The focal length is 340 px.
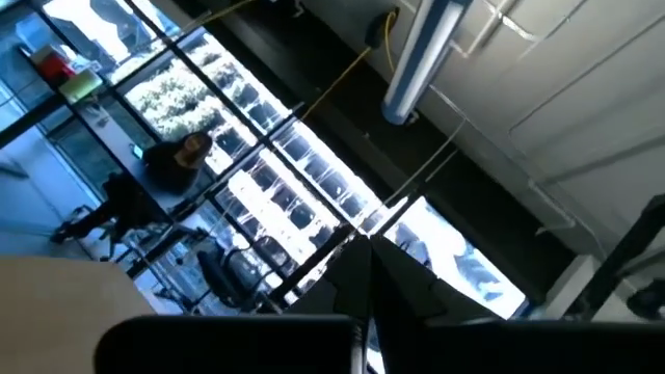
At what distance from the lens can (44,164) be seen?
9.685 feet

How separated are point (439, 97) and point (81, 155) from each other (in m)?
3.498

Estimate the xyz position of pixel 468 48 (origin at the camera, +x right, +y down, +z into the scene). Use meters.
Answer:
(0.992, -1.064, 2.501)

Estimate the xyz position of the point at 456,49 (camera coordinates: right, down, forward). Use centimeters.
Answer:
(93.9, -109.4, 259.2)

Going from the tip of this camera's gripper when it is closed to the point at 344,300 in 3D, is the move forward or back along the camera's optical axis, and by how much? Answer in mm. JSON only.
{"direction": "back", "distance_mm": 46}

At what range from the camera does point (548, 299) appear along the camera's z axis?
3.152 meters

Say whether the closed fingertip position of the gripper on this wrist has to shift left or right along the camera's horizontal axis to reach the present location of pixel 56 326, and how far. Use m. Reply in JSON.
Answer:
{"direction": "left", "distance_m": 0.276}

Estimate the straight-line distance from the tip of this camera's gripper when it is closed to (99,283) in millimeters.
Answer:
464

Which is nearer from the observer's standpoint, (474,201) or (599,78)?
(599,78)

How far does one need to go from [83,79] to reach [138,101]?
1559 mm

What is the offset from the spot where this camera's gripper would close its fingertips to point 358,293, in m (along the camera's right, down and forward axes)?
(-0.005, 0.001, -0.043)

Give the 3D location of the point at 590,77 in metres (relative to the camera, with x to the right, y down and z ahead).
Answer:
(1.579, -0.699, 2.058)

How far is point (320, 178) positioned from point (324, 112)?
678 mm

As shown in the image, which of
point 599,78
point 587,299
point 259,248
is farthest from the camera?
point 259,248

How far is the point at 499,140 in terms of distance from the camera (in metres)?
2.926

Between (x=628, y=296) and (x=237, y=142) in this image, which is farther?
(x=237, y=142)

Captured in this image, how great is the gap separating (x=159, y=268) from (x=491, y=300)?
3084 mm

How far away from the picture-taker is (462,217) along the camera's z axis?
129.85 inches

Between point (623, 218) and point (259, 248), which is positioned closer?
point (623, 218)

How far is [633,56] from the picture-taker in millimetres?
1834

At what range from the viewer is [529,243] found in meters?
3.273

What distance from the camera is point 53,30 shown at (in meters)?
3.568

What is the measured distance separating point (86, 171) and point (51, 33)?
64.83 inches

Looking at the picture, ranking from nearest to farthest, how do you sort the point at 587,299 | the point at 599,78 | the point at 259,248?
the point at 599,78, the point at 587,299, the point at 259,248

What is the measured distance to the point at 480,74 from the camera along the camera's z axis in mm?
2597

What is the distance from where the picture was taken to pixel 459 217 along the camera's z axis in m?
3.297

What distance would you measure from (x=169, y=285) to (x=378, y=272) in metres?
3.242
